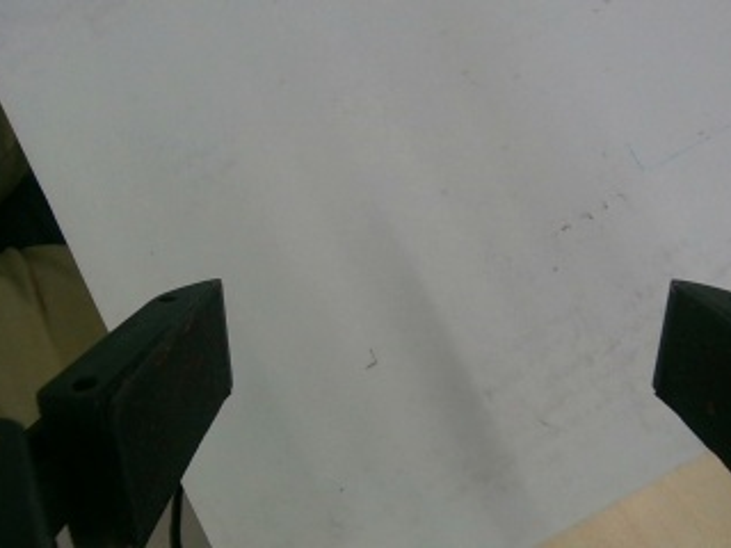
> whether the spot at (704, 425) is farther from the viewer than the spot at (537, 234)
Reply YES or NO.
NO.
> whether the spot at (718, 311) is farther from the viewer than the spot at (611, 117)
Reply YES or NO.
NO.
> Give me the range from the camera to the table at (691, 514).
207 millimetres.
> Is the spot at (378, 176) at less than 510 millimetres from the camera? Reply YES or NO.
YES.
> How far into the scene is the spot at (254, 252), counting from the camera?
231 millimetres.
> What depth would a depth sensor at the camera report for the spot at (528, 101)?
227 millimetres.
> What's the distance between the table at (691, 514) and the spot at (718, 311)?
183 millimetres.
